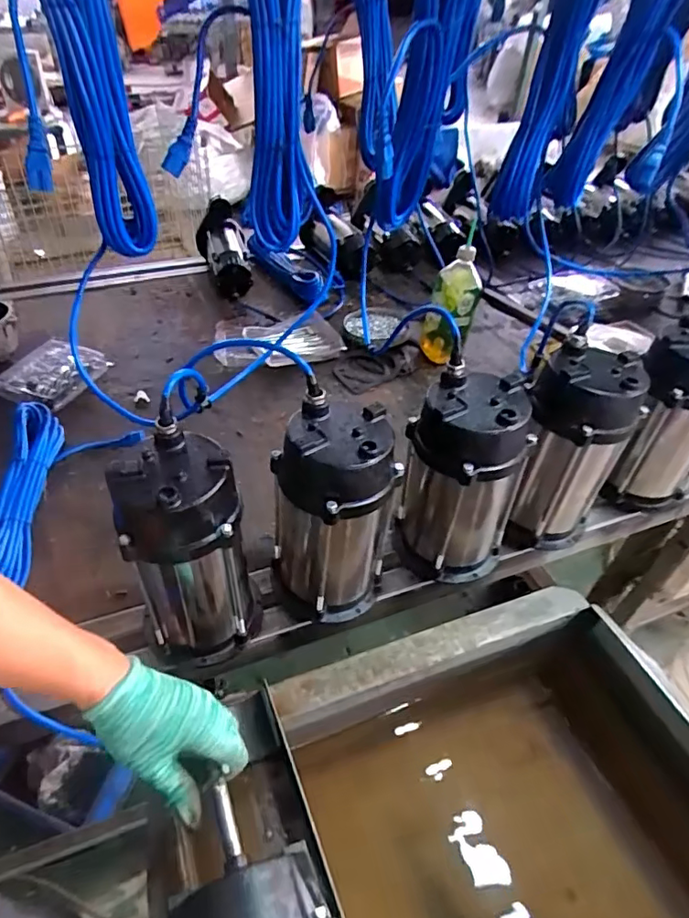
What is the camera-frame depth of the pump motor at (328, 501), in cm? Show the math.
Edge pixels: (371, 404), (322, 623)
Actual span across the line of sight ~ 25.8 cm
Apparent span = sqrt((371 - 322)**2 + (623 - 404)**2) = 224 px
Focal length ~ 540 px
Distance = focal length * actual span / apparent span = 540 * 25.8 / 224 = 62.2 cm
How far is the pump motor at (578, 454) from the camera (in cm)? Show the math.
Edge pixels: (606, 349), (539, 549)
Actual span across the line of sight ~ 27.1 cm
Apparent span = sqrt((606 - 539)**2 + (549 - 349)**2) = 211 px
Distance = focal length * actual span / apparent span = 540 * 27.1 / 211 = 69.4 cm
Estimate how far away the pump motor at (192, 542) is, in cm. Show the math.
Edge pixels: (158, 420), (216, 661)
Actual span across the line of sight ~ 26.9 cm
Apparent span = sqrt((216 - 158)**2 + (661 - 420)**2) = 248 px
Distance = focal length * actual span / apparent span = 540 * 26.9 / 248 = 58.6 cm
